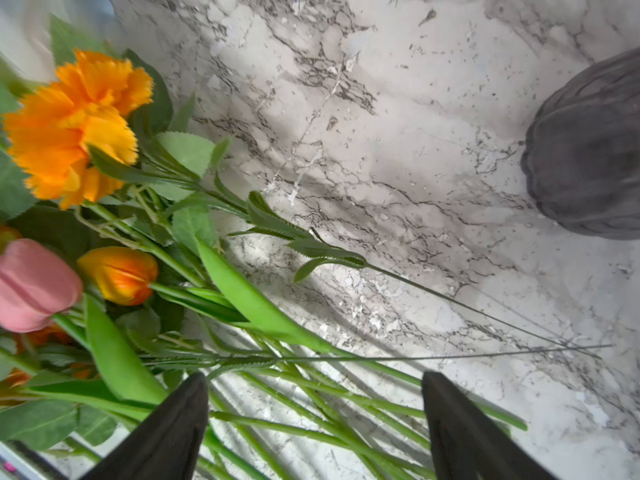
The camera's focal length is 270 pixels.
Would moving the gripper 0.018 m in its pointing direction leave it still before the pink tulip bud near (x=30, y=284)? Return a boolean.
True
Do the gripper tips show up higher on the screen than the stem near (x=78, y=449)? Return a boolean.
True.
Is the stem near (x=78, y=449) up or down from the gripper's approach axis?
It's down in the gripper's frame.
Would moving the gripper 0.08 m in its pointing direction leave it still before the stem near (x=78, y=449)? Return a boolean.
False
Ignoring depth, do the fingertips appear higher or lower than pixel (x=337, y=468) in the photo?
The fingertips are higher in the photo.
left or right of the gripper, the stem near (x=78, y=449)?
Should be left.
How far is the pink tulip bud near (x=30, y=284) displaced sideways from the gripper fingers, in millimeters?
Probably 135 mm left.
